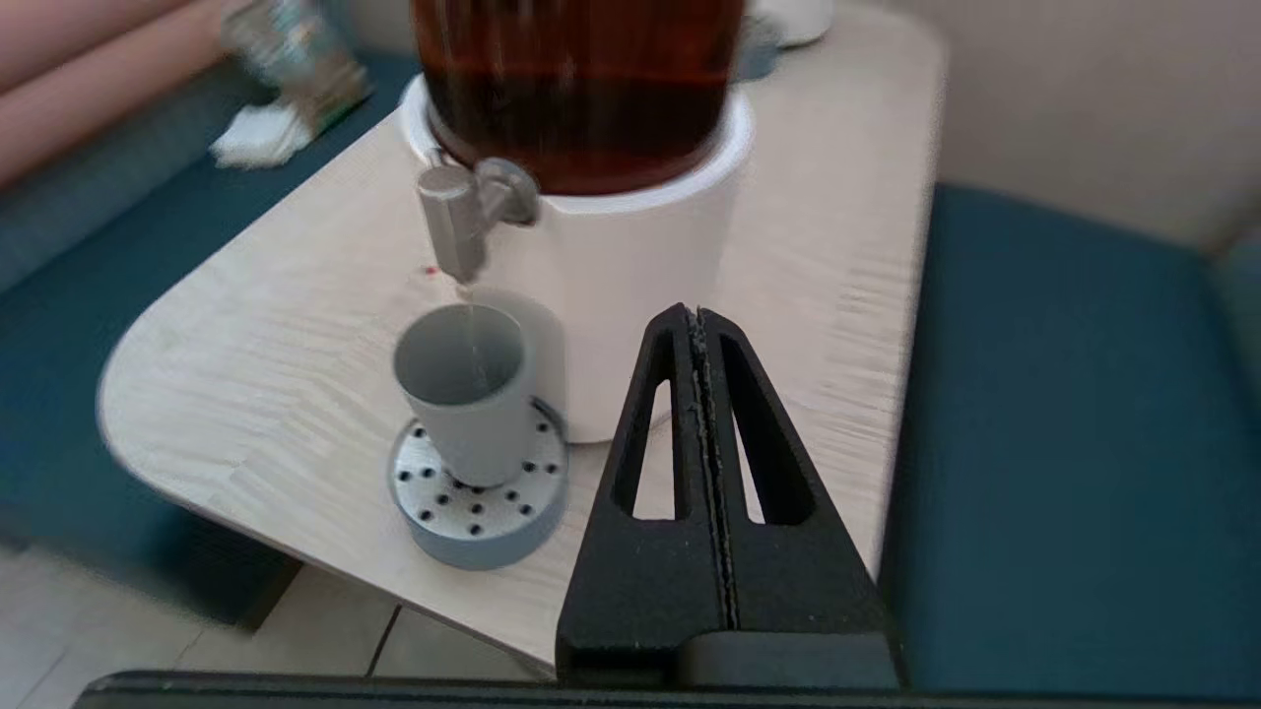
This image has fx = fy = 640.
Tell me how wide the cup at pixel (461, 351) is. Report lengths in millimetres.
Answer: 69 millimetres
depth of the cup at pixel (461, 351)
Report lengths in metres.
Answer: 0.393 metres
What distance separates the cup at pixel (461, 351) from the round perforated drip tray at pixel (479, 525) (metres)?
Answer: 0.111 metres
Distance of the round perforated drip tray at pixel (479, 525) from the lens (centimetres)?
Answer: 40.2 centimetres
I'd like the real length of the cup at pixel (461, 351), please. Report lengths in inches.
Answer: 4.7 inches
